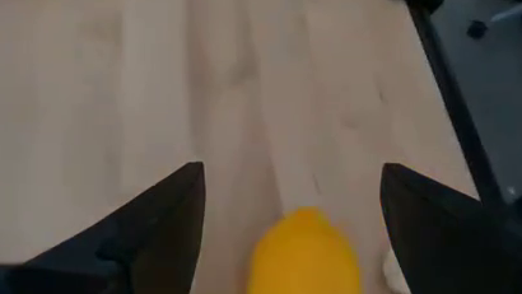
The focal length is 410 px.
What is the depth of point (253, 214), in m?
0.244
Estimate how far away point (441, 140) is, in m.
0.306
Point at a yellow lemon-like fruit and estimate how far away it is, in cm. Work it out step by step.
Pixel: (303, 276)
Edge pixels: (251, 273), (359, 273)
Apparent size = 359 - 251 = 108 px
Actual size: about 5.1 cm
Depth = focal length * actual size / apparent size = 410 * 5.1 / 108 = 19.4 cm
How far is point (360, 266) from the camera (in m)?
0.246
